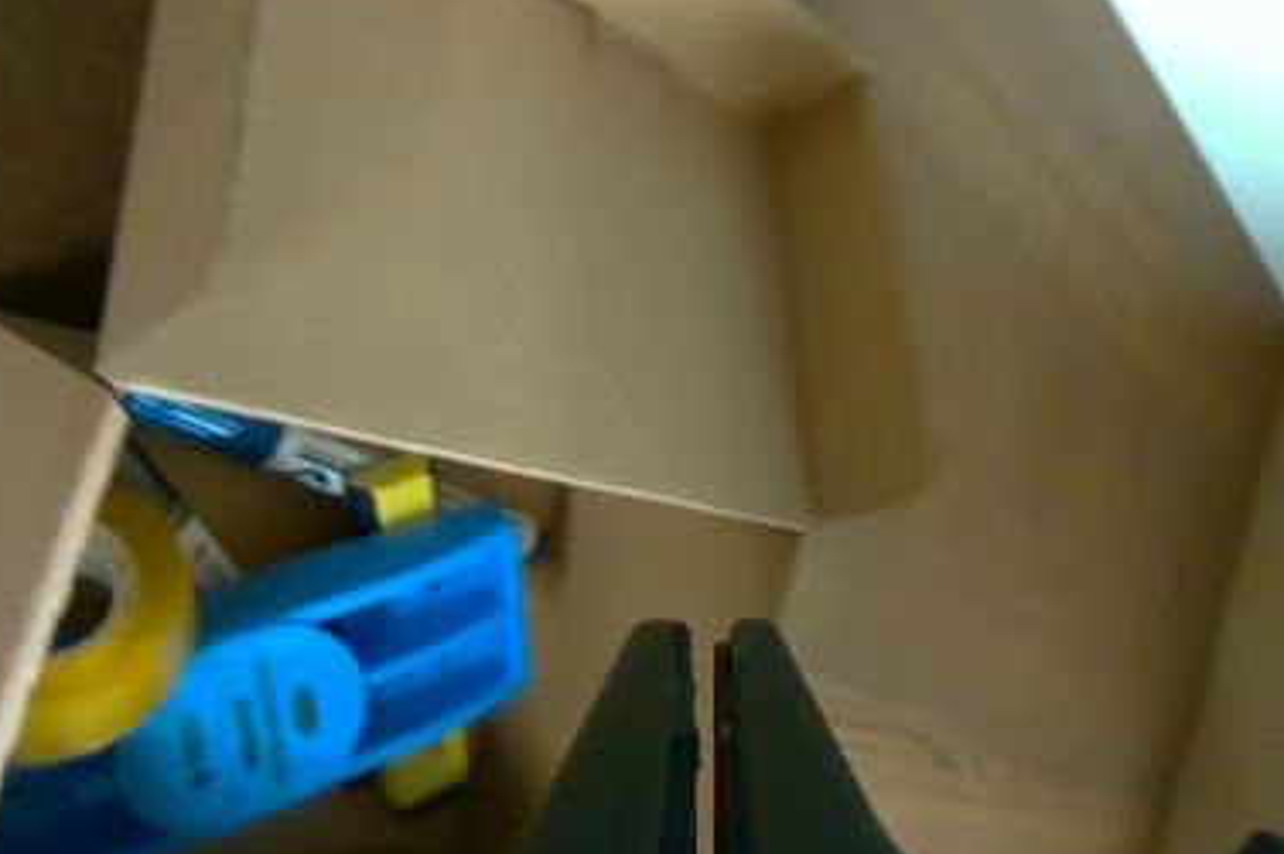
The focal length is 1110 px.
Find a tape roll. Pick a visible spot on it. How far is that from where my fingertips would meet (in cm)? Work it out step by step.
Where the fingertips would meet: pixel (705, 671), depth ≈ 9.5 cm
Tape roll: pixel (117, 657), depth ≈ 21.7 cm
Forward = object depth - fingertip depth = 21.7 - 9.5 = 12.2 cm
Right of the fingertips ≈ -11.7 cm
Down from the fingertips ≈ 4.1 cm
Distance = √(forward² + right² + down²) = √(12.2² + (-11.7)² + 4.1²) = 17.4 cm
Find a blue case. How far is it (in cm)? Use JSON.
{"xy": [360, 654], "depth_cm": 26.6}
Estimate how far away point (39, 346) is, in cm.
19.0
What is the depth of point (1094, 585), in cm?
70.8
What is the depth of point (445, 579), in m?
0.275
